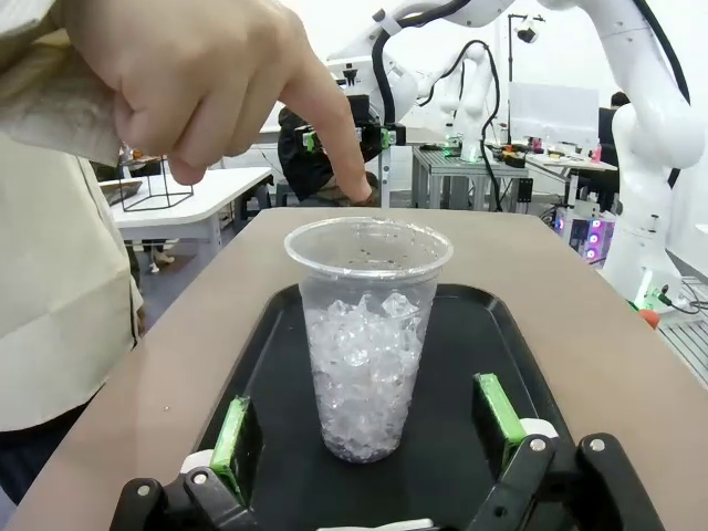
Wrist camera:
Looking at this photo, would you say the cup at pixel [367, 333] is nearer to the camera than the point at [342, 20]? Format: JSON
Answer: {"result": true}
How far is the point at [438, 95] from where the picture was taken? [feet] Roughly is fine. Format: JSON
Answer: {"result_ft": 9}
Figure out the depth difference between the point at [686, 191] and the closer point at [602, 299]
[feet] Roughly is fine. Format: JSON
Answer: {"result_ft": 6}
I want to know how far the point at [207, 154] is from the point at [519, 156]. [feet] Roughly is fine. Format: JSON
Answer: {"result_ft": 8}
how far away is the point at [519, 156] from the camera in this shot
[feet] Roughly is fine. Format: JSON
Answer: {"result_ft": 7}
Is it the point at [207, 154] or the point at [309, 436] that's farther from the camera? Format: JSON
Answer: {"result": "point at [309, 436]"}
